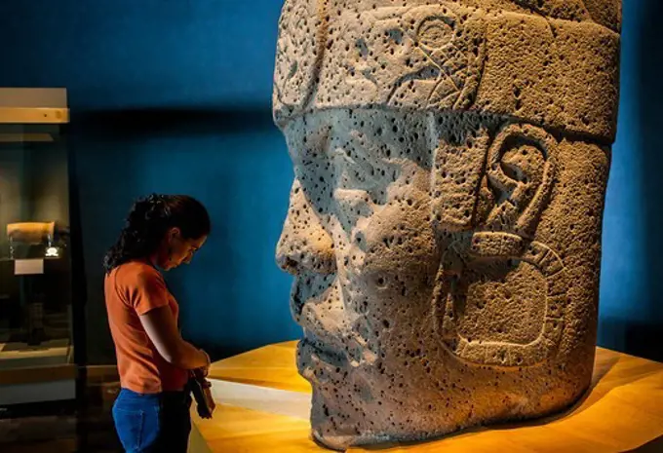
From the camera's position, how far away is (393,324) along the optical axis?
2.07 metres

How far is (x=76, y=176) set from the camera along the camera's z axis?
3871 mm

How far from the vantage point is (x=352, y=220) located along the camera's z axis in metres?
2.17

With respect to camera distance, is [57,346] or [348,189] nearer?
[348,189]

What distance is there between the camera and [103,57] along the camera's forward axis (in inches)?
152

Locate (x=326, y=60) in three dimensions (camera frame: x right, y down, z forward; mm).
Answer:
(-15, -461, 2152)

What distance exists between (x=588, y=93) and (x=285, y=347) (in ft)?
6.44

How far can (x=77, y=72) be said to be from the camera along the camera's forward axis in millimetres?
3832

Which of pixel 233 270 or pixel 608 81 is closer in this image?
pixel 608 81

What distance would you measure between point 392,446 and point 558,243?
729 mm

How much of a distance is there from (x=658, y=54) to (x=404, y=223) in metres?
1.71

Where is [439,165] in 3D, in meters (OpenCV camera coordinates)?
(0.28, -0.16, 2.01)

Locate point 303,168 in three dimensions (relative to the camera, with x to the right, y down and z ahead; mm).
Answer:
(-86, -181, 2395)

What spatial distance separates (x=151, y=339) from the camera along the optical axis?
6.41 ft

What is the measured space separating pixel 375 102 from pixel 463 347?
69 cm

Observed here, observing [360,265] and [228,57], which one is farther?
[228,57]

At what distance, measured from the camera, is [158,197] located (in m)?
2.05

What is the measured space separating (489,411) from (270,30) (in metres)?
2.59

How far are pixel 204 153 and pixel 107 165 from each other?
49 centimetres

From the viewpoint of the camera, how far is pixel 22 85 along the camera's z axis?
379cm

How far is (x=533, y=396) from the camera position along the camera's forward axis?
85.6 inches
